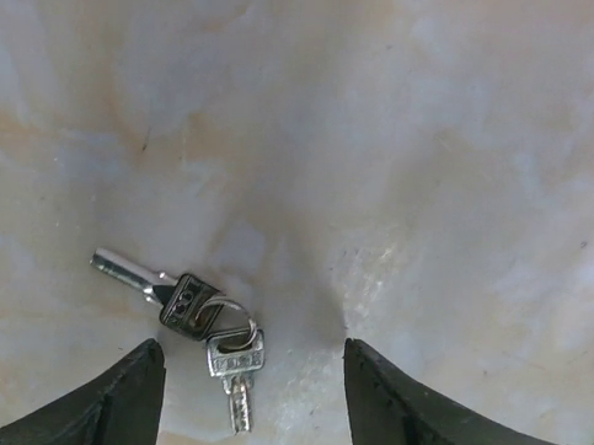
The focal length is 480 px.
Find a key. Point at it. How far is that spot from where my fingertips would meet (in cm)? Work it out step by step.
Where the fingertips would meet: at (255, 352), depth: about 14.9 cm
Key: at (181, 296), depth: about 14.4 cm
Ahead = object depth - fingertip depth = 14.4 - 14.9 = -0.5 cm
Right of the fingertips: about -2.2 cm
Down from the fingertips: about -1.7 cm
Total distance = sqrt(ahead^2 + right^2 + down^2) = sqrt((-0.5)^2 + (-2.2)^2 + (-1.7)^2) = 2.8 cm
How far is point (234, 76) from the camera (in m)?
0.127
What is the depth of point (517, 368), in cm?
16.4
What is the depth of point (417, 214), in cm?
14.3
